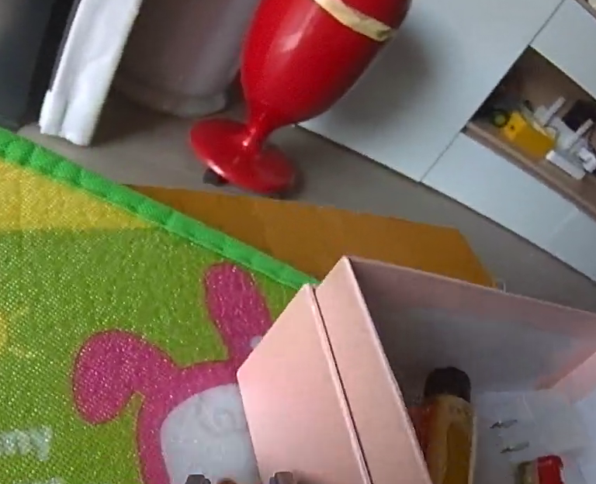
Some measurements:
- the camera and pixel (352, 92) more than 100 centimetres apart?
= yes
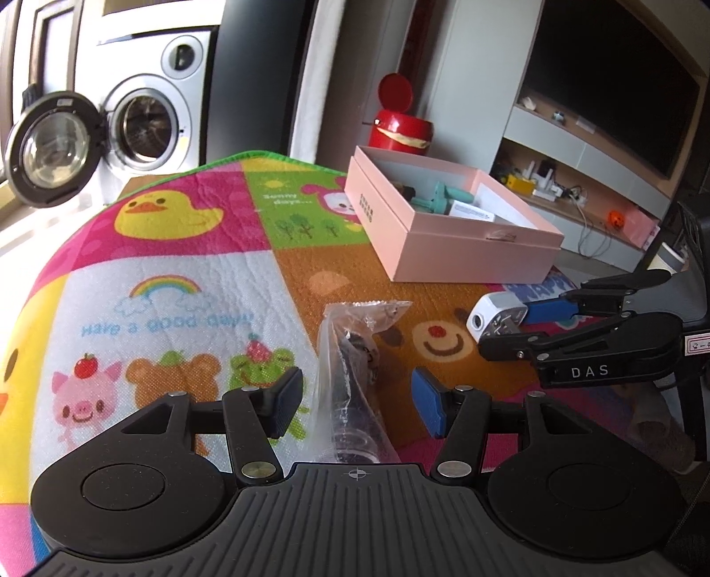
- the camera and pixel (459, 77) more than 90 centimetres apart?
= yes
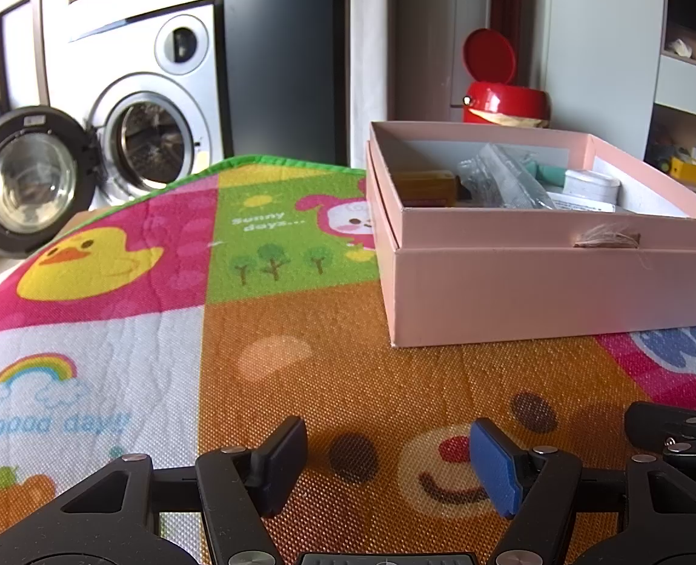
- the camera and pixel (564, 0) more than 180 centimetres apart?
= no
